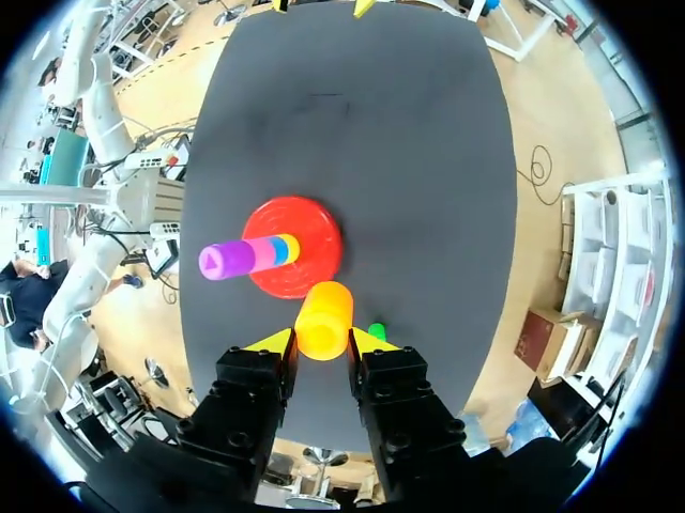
What is the depth value of the spot at column 300, row 259? [centimetres] Use a full sentence.
=> From the lens, the spot at column 300, row 259 is about 35.6 centimetres away.
Report the point-to-point distance between the spot at column 459, row 347 and the spot at column 261, row 193. [centimetres] Use a full sentence.
=> The distance of the spot at column 459, row 347 from the spot at column 261, row 193 is about 46.7 centimetres.
What is the distance between the camera and the spot at column 292, row 164? [centimetres] Use a full sentence.
=> From where the picture was taken, the spot at column 292, row 164 is about 37.2 centimetres away.
Would you say the spot at column 303, row 244 sits under 30 centimetres away from the camera? Answer yes or no.
=> no
How far off is the spot at column 351, row 184 from whoever took this picture? [centimetres] Use a full sentence.
=> The distance between the camera and the spot at column 351, row 184 comes out to 35.8 centimetres.
